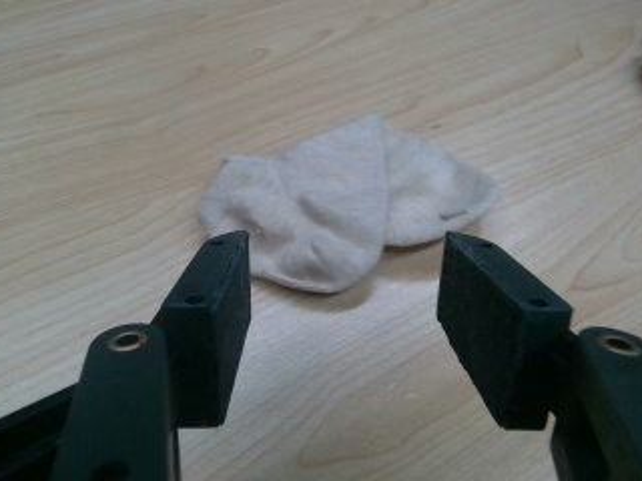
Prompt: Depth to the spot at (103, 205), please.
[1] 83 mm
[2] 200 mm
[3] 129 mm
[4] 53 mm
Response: [2] 200 mm

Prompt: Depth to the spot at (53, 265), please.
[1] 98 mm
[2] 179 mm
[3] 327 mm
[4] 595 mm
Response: [2] 179 mm

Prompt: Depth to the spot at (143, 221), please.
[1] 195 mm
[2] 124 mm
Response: [1] 195 mm

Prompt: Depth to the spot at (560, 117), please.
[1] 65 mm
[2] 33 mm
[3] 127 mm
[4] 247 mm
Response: [4] 247 mm

